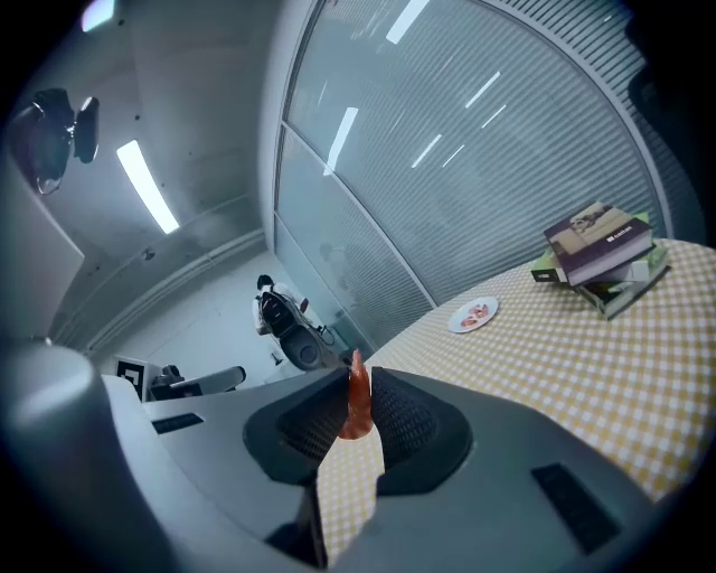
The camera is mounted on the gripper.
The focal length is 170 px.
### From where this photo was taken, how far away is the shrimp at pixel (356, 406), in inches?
3.7 in.

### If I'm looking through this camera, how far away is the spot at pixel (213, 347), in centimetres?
205.8 cm.

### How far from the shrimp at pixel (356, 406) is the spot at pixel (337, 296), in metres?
1.695 m.

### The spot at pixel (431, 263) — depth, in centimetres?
80.9 cm.

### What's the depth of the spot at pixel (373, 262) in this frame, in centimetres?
111.1 cm.

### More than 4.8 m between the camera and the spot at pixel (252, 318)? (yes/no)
No.

